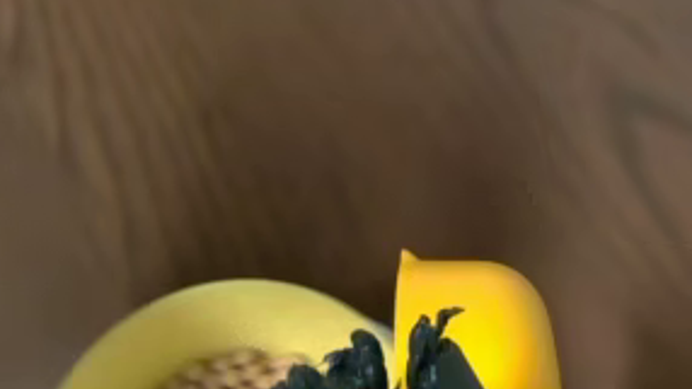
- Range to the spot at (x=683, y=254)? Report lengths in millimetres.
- 343 millimetres
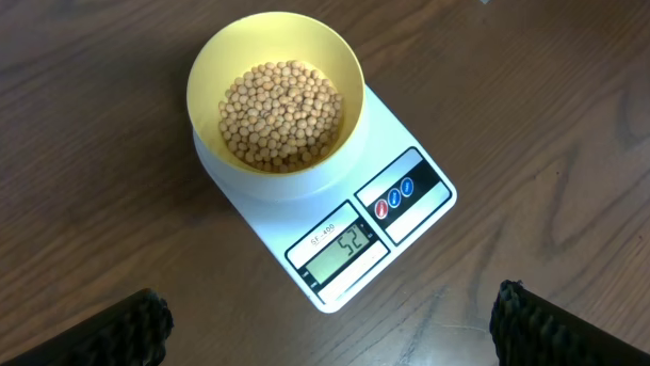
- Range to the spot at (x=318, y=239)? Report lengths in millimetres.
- 275 millimetres
